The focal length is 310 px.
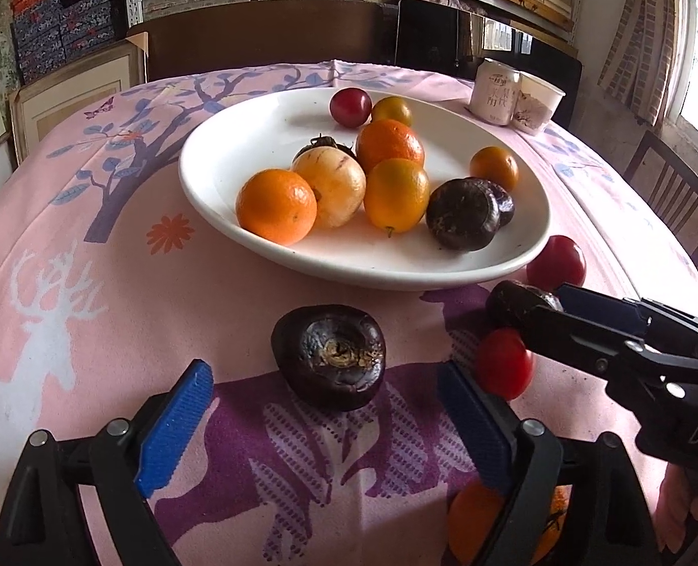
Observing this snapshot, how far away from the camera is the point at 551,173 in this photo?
287 millimetres

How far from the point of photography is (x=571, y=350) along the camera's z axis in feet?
0.304

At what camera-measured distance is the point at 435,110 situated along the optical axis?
0.870 ft

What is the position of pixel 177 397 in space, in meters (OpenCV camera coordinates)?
(-0.052, 0.035, 0.080)

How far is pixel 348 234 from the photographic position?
164 mm

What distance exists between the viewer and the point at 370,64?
0.476 meters

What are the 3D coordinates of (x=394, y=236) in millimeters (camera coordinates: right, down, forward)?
(25, -26, 169)

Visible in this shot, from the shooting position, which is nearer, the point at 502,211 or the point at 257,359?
the point at 257,359

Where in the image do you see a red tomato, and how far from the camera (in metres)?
(502, 363), 0.119 metres

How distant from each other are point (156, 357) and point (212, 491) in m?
0.065

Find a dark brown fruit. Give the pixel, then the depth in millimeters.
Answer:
[329, 358], 111 millimeters

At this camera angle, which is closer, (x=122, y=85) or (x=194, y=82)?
(x=194, y=82)

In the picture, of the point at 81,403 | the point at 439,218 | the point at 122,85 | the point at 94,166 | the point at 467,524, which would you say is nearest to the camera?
the point at 467,524

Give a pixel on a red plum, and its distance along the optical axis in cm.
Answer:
(558,266), 15.0 cm

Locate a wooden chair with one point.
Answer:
(670,185)

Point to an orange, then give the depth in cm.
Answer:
(474, 521), 7.2 cm

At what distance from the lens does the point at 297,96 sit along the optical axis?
0.257 meters

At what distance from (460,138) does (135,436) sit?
0.305m

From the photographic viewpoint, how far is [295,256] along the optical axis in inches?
4.51

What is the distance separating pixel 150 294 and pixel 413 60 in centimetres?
112.0

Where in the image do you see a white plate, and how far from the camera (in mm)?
(237, 160), 202 mm

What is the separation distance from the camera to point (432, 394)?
0.414ft

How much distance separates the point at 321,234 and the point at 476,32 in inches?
110.07
